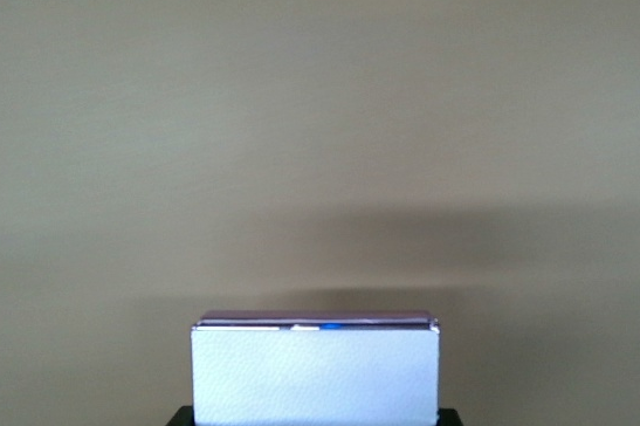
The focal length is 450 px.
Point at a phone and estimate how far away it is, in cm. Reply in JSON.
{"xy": [317, 404], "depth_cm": 13.6}
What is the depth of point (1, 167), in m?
0.198
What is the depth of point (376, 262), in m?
0.212
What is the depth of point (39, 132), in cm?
19.7
